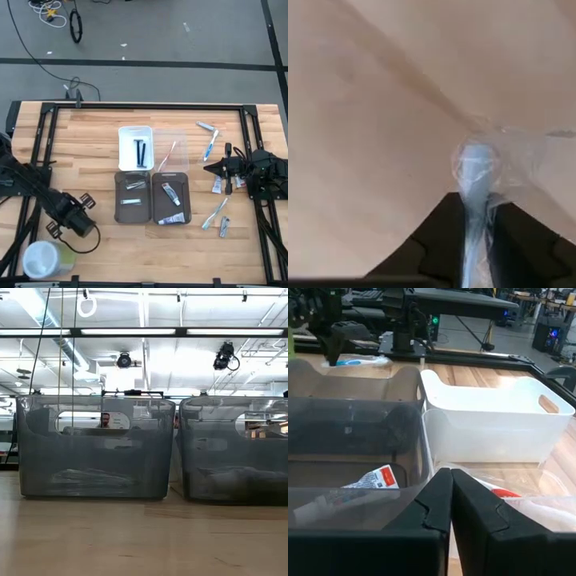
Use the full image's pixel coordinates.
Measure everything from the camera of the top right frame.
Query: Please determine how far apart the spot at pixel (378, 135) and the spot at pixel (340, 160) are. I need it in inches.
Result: 0.7
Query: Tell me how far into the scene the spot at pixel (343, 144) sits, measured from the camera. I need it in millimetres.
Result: 127
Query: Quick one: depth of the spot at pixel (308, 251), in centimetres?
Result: 14.1
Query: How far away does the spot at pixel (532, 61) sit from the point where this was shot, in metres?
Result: 0.117
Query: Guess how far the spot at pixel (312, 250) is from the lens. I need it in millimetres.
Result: 141
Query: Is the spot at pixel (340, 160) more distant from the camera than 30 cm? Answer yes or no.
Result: No
